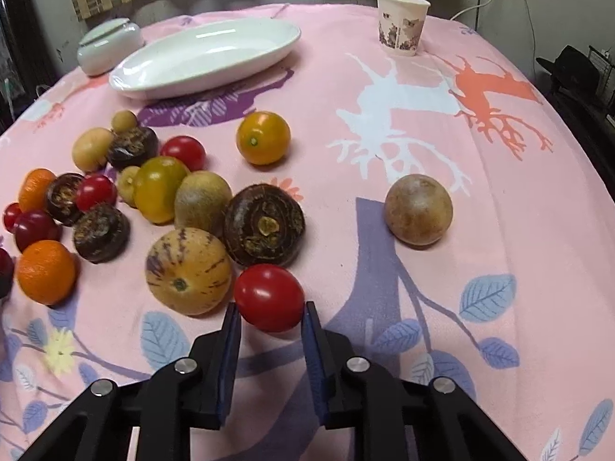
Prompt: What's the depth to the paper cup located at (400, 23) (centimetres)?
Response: 25.6 centimetres.

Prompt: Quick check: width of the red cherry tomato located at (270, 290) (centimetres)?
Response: 2.7 centimetres.

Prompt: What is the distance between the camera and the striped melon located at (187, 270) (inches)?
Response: 4.8 inches.

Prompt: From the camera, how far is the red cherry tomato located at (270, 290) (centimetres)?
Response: 11.0 centimetres.

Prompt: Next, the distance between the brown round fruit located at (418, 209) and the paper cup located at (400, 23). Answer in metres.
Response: 0.291 metres.

